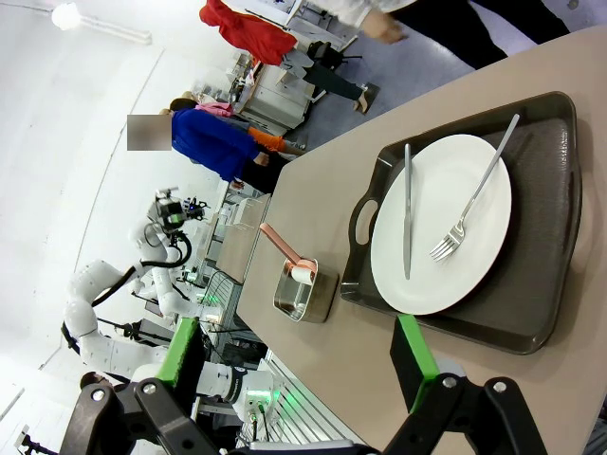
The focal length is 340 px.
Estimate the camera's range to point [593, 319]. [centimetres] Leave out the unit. 22.7
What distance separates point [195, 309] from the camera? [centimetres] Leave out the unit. 208.9
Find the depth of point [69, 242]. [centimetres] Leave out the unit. 391.0
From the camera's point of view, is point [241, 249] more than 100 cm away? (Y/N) Y.
